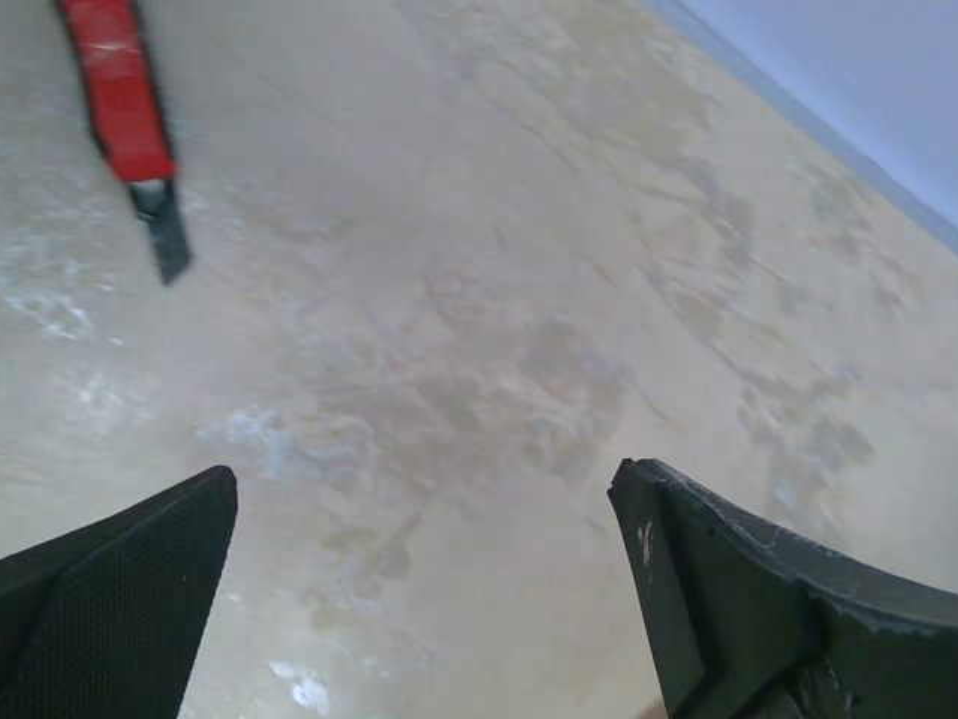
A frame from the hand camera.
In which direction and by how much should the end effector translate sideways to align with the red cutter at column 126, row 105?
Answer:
left 14.3 centimetres
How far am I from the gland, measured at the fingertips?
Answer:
no gland visible
